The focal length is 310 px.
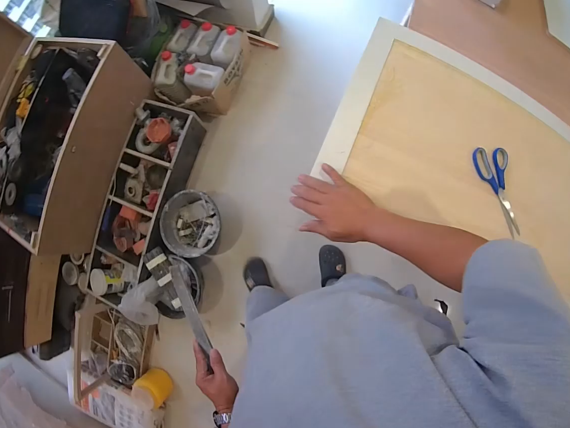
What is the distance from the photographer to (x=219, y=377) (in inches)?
19.70

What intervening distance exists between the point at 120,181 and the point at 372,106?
43.92 inches

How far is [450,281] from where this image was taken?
15.43 inches

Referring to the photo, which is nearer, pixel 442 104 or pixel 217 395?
pixel 217 395

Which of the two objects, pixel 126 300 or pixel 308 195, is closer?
pixel 308 195

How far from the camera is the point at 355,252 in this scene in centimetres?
127.2

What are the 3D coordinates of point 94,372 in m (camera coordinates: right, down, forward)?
(-1.004, 0.813, 1.222)

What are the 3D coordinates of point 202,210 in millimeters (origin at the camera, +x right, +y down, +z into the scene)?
(-350, -14, 1277)

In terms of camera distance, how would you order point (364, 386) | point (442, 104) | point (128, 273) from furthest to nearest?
1. point (128, 273)
2. point (442, 104)
3. point (364, 386)

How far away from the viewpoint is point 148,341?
1.299 m

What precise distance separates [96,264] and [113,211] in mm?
251

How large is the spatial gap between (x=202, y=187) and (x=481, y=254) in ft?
4.248

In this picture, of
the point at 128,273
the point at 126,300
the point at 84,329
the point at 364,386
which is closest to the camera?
the point at 364,386

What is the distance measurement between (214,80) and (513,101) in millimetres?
1090

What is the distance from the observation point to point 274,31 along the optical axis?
4.686ft

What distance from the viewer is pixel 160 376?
1274 millimetres

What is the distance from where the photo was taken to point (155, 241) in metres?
1.182

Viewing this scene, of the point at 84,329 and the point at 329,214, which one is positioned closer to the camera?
the point at 329,214

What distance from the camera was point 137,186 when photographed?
125.8 cm

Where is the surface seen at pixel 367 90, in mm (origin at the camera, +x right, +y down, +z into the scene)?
(159, -244, 560)

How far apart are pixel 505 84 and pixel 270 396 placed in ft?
2.543

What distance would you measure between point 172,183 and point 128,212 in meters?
0.238

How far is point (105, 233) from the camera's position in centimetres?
120.9
